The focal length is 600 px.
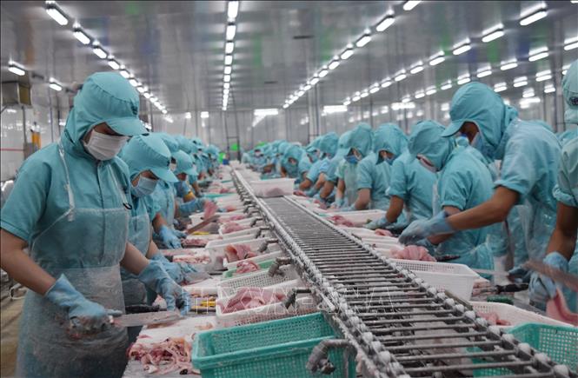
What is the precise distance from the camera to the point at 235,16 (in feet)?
36.4

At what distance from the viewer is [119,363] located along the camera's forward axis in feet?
10.6

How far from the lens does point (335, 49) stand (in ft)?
50.7

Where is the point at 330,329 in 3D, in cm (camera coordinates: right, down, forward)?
(17, 56, 238)

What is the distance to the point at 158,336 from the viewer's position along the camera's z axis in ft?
9.83

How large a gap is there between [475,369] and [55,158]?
2.14 meters

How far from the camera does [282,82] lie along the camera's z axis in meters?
21.7

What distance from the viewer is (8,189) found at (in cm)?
1149

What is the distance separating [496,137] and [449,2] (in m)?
7.93

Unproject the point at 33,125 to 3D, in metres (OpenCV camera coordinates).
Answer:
(-6.81, -1.69, 15.91)

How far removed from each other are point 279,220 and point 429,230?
158 cm

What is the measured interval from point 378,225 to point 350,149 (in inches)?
113

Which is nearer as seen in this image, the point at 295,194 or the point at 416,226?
the point at 416,226

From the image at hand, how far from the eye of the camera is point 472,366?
1.78m

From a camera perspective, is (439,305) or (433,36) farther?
(433,36)

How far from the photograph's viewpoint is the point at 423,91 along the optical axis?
26.1 m

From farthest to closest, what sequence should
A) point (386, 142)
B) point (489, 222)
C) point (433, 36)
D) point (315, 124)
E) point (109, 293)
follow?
point (315, 124) > point (433, 36) > point (386, 142) > point (489, 222) > point (109, 293)

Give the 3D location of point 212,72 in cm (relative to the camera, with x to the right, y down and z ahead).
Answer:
(-237, -361, 1852)

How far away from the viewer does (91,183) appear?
3.05 meters

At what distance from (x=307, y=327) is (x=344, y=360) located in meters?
0.39

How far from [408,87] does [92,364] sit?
2289cm

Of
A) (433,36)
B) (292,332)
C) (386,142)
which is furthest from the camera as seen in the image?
(433,36)

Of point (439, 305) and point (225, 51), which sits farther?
point (225, 51)
